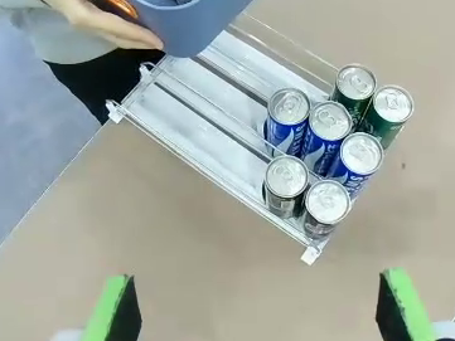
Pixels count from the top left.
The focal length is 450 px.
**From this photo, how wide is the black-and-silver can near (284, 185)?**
Around 48 mm across.

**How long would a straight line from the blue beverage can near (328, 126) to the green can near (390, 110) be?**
Around 82 mm.

